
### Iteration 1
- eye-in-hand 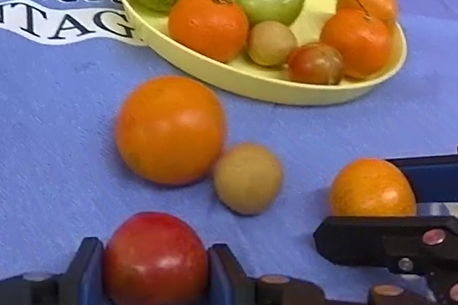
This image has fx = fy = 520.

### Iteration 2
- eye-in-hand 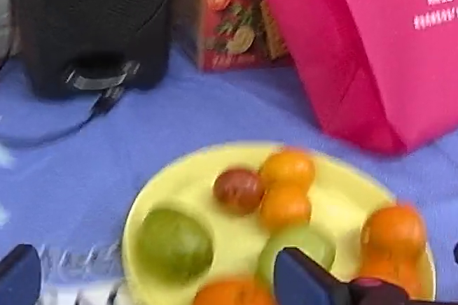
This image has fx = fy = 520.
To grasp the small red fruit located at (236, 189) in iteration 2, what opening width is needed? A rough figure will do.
3 centimeters.
